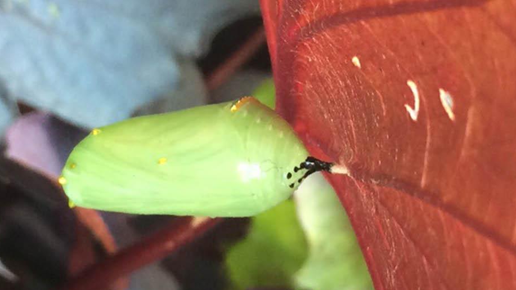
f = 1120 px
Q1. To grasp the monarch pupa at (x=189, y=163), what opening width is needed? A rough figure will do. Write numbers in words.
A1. one centimetre

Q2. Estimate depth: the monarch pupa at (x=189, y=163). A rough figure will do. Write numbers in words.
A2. eleven centimetres

